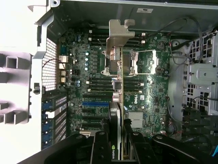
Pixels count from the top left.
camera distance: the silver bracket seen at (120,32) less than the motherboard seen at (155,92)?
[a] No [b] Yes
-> [b] Yes
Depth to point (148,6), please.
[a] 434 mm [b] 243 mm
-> [b] 243 mm
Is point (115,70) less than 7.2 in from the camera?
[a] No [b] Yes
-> [a] No
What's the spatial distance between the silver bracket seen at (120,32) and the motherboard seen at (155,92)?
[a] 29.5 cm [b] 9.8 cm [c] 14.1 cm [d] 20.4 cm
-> [a] 29.5 cm
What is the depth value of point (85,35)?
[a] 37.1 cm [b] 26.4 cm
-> [a] 37.1 cm
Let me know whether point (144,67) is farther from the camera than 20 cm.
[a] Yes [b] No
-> [a] Yes
